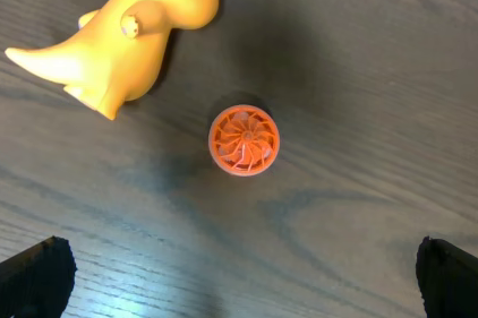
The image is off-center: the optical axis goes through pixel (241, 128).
[request] x, y, z in cm of the yellow dinosaur toy relative to the camera (x right, y down, z forward)?
[reply] -8.4, -4.1, 22.5
[request] How many cm is the orange disc from the camera along each axis? The axes are x right, y down, z forward; give signed x, y, z.
[reply] 0.2, 0.3, 26.1
